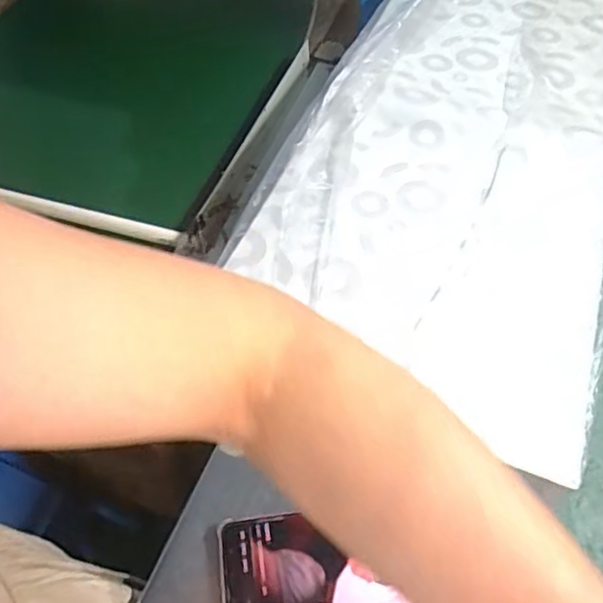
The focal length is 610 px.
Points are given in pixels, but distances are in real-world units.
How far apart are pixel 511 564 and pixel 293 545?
28.3 centimetres

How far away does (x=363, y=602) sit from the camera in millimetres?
435

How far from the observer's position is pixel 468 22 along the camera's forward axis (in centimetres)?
76.8

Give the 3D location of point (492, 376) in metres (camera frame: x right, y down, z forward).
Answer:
(0.143, 0.056, 0.462)

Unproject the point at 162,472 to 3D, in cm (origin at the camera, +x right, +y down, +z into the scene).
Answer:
(-22.2, 27.3, 99.7)

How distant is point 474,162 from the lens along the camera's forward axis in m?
0.592

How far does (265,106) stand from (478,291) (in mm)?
462

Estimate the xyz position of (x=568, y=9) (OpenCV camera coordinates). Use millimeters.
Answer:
(348, -381, 784)

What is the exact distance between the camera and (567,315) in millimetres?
486

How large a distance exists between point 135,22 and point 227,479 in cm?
93.6

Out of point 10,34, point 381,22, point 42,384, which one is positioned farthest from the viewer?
point 10,34

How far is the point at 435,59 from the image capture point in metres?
0.710

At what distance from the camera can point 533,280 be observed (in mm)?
509

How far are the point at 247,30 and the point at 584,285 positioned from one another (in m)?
0.850

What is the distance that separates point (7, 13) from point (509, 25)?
0.882 metres

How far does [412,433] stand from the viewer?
8.44 inches

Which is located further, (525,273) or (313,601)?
(525,273)

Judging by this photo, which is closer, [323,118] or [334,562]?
[334,562]

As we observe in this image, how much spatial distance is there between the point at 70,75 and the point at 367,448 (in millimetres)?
1145

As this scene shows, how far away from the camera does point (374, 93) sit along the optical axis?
2.082 feet

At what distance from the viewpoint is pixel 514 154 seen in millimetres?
592

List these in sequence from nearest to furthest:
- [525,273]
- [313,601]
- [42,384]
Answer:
[42,384], [313,601], [525,273]
